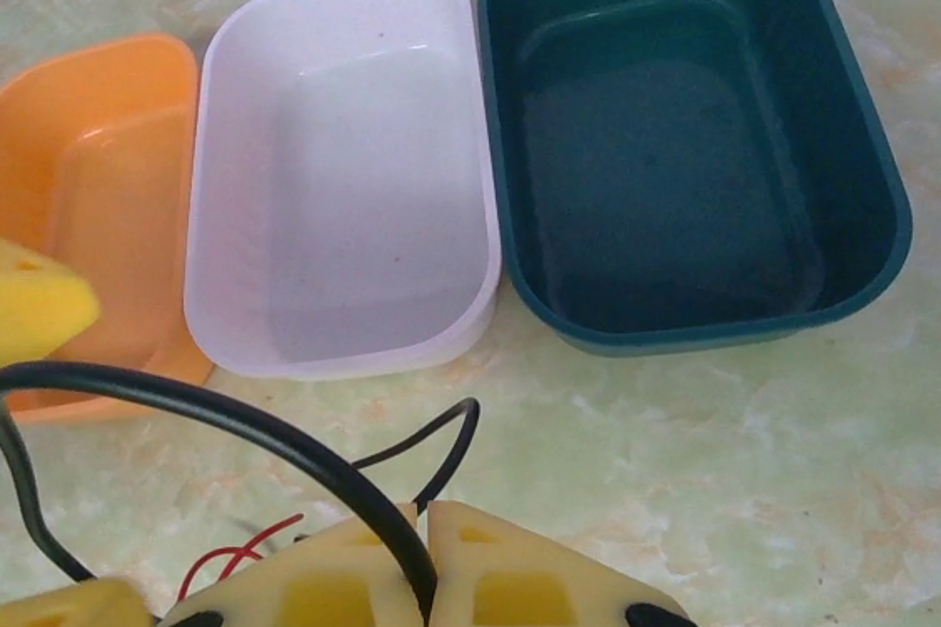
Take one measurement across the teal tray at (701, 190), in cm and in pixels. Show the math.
True span: about 16.5 cm
Opposite edges: (496, 173), (863, 81)
Apparent span = sqrt((863 - 496)^2 + (173 - 81)^2) = 378 px
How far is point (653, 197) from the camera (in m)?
0.35
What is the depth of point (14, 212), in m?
0.43
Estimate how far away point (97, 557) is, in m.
0.36
